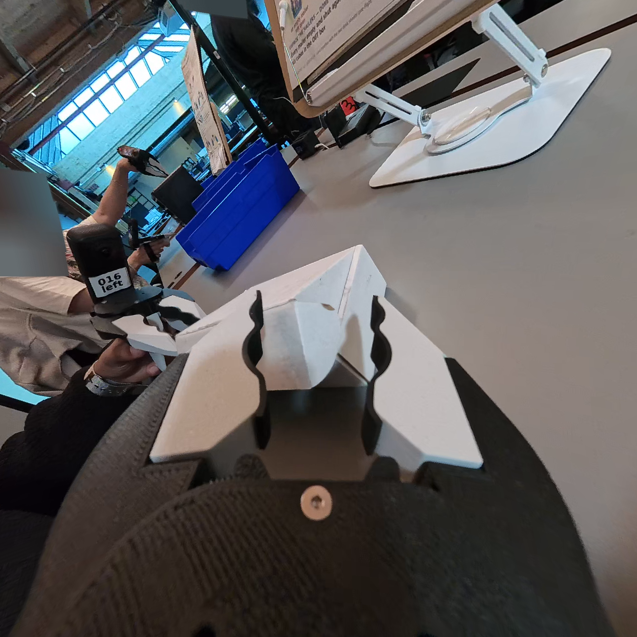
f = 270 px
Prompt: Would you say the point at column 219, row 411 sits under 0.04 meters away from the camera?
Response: No

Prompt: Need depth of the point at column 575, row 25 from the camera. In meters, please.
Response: Around 0.331 meters

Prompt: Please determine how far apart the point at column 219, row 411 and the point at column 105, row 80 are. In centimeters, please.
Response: Around 748.0 centimeters

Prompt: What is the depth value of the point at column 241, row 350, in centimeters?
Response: Around 9.2 centimeters

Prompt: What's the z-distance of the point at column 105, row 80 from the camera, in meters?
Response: Around 4.832 meters

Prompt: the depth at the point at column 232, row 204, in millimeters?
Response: Around 550 millimeters

